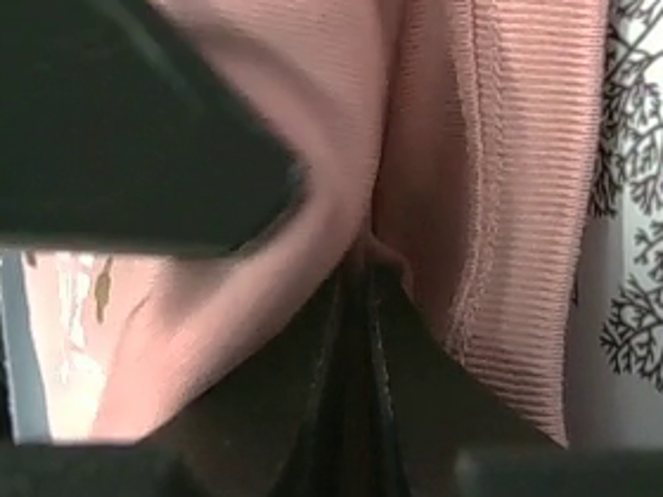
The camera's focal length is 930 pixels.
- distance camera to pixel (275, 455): 8 centimetres
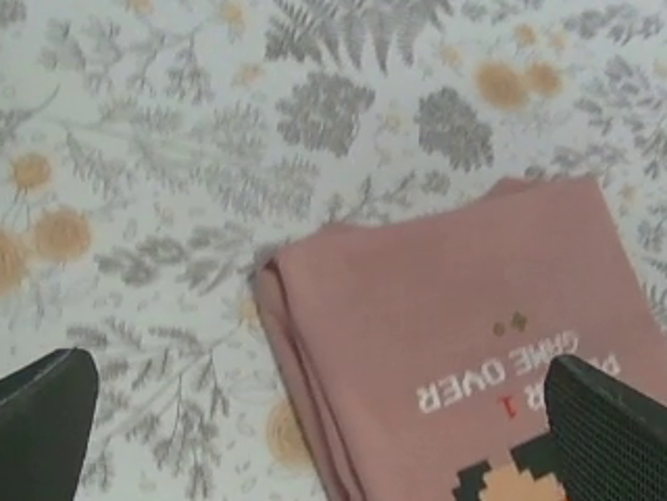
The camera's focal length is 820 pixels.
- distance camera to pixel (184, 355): 42 centimetres
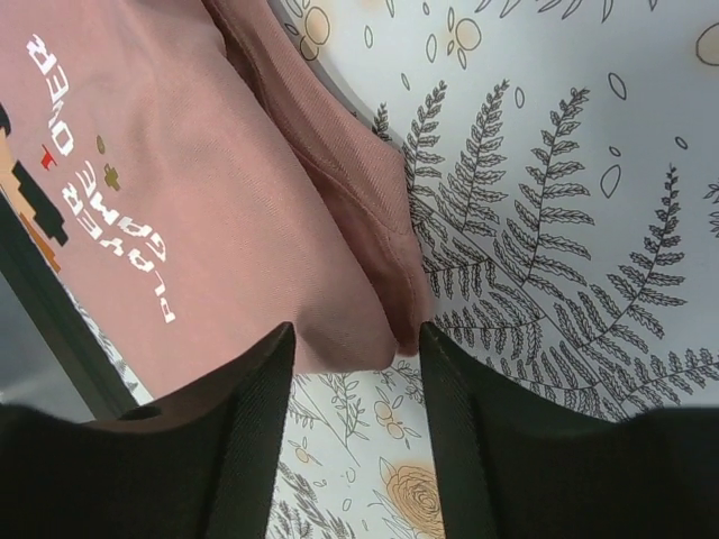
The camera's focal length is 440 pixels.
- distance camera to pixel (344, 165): 15 centimetres
